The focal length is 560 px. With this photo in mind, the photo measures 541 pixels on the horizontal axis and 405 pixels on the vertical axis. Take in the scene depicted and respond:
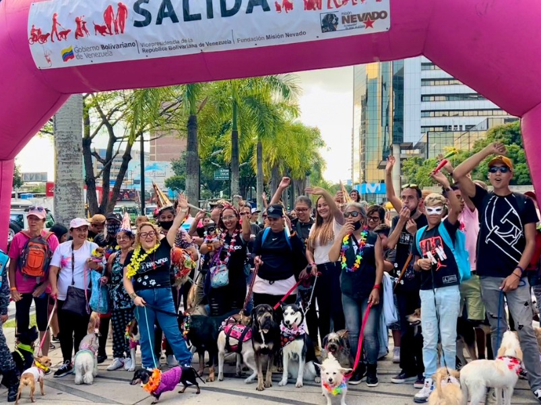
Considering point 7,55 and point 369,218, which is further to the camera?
point 369,218

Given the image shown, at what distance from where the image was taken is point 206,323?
6187mm

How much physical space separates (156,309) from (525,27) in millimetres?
4419

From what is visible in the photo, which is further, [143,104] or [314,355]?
[143,104]

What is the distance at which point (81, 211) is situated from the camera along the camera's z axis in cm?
981

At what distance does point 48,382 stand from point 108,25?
3907mm

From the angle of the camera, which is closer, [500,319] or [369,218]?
[500,319]

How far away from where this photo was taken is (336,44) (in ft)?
17.3

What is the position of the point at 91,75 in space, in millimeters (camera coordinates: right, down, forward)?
(-1860, -1325, 5820)

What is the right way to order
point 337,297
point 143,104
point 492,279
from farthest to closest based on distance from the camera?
point 143,104 → point 337,297 → point 492,279

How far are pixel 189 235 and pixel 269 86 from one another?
47.4ft

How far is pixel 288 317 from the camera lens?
221 inches

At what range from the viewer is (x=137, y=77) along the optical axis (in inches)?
229

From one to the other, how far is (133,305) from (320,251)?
226cm

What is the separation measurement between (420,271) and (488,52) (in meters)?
2.07

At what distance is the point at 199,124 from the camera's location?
72.0 ft

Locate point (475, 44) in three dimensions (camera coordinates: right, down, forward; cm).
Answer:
(181, -139, 497)

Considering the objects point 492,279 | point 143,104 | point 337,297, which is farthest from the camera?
point 143,104

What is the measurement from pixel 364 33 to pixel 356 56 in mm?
311

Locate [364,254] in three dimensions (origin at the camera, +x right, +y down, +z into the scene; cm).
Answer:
(96, 53, 574)

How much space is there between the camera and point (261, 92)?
21.4 meters

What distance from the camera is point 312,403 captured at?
17.0 feet

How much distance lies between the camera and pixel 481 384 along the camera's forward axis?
4.44 m
